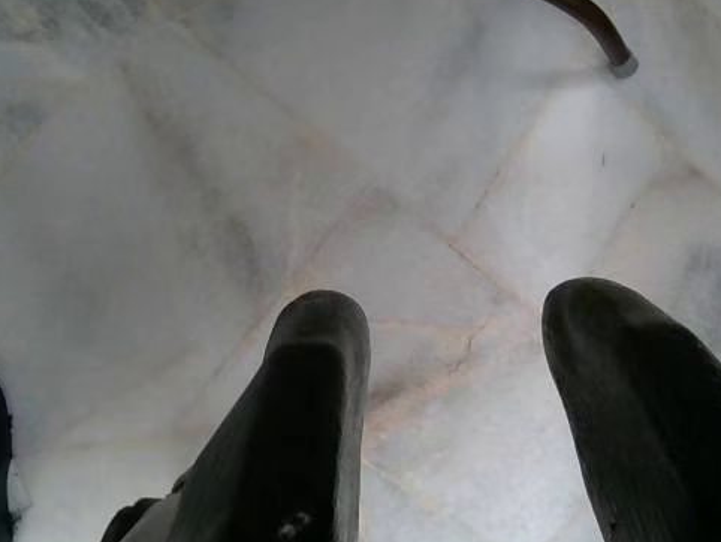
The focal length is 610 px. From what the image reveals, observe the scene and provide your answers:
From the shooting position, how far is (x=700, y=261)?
0.674 m

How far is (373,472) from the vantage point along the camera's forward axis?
2.092 ft

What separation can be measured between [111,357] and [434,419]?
345 millimetres

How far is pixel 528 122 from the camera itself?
2.206ft

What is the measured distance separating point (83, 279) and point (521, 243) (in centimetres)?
46.8

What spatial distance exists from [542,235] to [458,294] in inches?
4.50

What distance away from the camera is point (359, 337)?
0.308 feet

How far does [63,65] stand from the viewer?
653 millimetres

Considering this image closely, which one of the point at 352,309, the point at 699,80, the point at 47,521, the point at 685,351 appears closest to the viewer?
the point at 685,351

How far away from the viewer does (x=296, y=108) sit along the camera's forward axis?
0.661 m

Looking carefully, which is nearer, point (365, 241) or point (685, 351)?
point (685, 351)

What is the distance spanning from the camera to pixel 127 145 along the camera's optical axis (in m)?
0.650

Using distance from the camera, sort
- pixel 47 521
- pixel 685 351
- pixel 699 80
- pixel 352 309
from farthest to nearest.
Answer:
pixel 699 80
pixel 47 521
pixel 352 309
pixel 685 351

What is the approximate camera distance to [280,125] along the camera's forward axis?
659 millimetres

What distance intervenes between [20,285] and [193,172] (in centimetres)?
21.2

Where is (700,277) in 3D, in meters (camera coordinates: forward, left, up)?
(0.673, -0.386, -0.008)

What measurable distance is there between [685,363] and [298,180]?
605 millimetres

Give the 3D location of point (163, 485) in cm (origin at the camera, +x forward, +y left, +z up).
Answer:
(62.2, 20.2, -22.1)

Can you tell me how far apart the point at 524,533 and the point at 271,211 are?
1.440 ft

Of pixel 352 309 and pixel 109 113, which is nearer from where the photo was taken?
pixel 352 309

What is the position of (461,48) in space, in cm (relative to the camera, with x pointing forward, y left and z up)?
(67.4, -11.2, 24.7)

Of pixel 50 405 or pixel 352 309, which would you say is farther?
pixel 50 405

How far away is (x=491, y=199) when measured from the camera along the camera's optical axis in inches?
26.15
